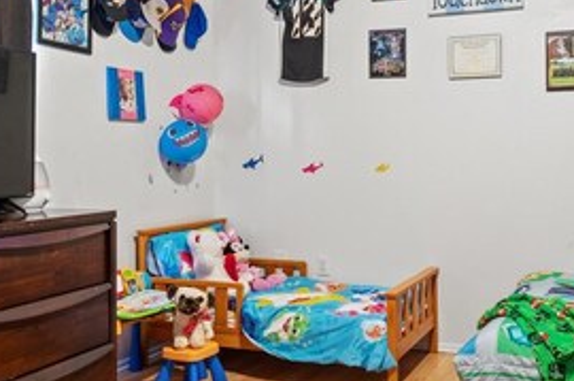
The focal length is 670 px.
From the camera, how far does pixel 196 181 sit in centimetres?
451

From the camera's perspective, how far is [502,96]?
3823 mm

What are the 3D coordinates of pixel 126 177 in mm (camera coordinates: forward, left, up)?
(3934, 878, 73)

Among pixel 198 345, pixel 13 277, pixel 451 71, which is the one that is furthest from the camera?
pixel 451 71

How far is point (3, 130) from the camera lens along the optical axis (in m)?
2.81

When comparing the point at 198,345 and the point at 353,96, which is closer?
the point at 198,345

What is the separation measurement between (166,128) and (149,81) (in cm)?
29

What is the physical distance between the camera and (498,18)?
150 inches

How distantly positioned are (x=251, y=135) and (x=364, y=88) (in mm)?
853

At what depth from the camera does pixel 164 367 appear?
333cm

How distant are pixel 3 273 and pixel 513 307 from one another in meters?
1.88

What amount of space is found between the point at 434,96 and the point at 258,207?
140 centimetres

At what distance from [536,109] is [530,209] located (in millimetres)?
582

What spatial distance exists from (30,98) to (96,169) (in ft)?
2.77

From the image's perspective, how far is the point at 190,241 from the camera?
160 inches

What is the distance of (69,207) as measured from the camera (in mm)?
3498

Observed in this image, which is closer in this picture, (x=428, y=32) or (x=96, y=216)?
(x=96, y=216)

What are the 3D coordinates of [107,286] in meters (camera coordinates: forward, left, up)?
(2.99, 0.75, -0.41)

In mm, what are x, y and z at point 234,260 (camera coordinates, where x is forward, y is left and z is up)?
(4079, 291, -417)

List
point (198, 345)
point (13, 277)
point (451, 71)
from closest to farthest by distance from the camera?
point (13, 277) < point (198, 345) < point (451, 71)

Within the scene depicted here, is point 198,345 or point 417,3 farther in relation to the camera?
point 417,3

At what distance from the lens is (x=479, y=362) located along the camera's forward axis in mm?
2391

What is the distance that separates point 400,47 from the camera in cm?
411
